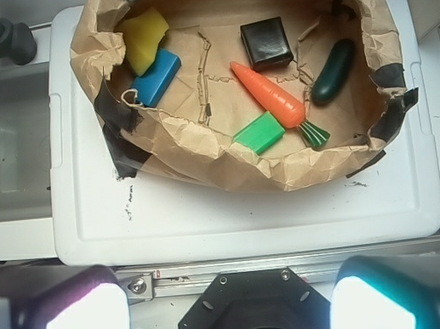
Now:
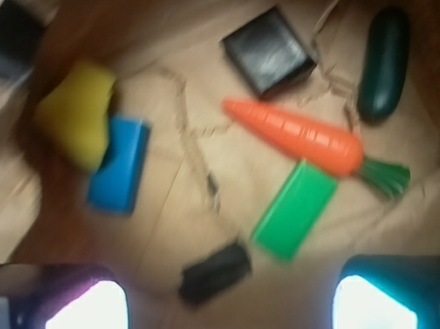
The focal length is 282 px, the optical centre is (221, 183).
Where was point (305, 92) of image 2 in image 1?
[284, 74]
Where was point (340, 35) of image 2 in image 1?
[313, 48]
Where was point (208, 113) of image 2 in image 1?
[219, 67]
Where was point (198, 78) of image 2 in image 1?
[220, 45]
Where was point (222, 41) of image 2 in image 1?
[240, 27]
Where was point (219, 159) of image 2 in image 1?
[217, 97]
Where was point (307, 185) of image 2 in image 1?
[265, 126]
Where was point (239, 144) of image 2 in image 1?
[232, 92]
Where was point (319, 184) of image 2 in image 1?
[273, 127]
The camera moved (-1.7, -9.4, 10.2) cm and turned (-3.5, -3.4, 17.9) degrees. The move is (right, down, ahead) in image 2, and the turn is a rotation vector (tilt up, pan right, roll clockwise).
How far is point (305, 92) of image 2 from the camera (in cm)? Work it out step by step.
Match in image 1: (284, 74)
Lens distortion: small
Without the rotation = (284, 74) rotated by (3.5, 3.4, -17.9) degrees = (263, 35)
Disparity in y = 35 - 92 = -57 px
Pixels from centre = 35 - 183 = -148 px
Depth = (focal length × move down - pixels from centre × move ahead) / disparity = (282 × (-9.4) - (-148) × 10.2) / (-57) = (-2650.8 - (-1509.6)) / (-57) = -1141.2 / (-57) = 20.0 cm
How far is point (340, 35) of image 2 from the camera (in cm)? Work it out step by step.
Match in image 1: (313, 48)
Lens distortion: too large to triangulate
Estimated depth ≈ 19.3 cm
